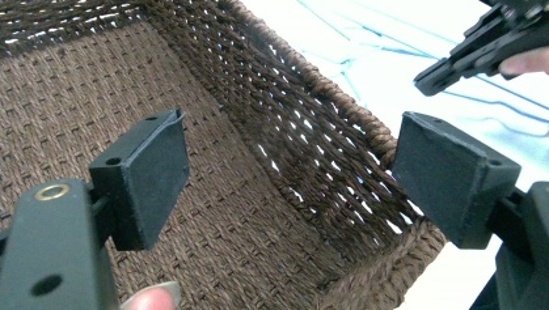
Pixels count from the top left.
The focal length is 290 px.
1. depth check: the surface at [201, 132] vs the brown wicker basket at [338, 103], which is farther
The surface at [201, 132].
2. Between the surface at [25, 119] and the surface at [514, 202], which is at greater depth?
The surface at [25, 119].
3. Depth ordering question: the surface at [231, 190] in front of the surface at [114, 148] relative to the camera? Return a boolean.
False
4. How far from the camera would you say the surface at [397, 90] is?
0.341 m.
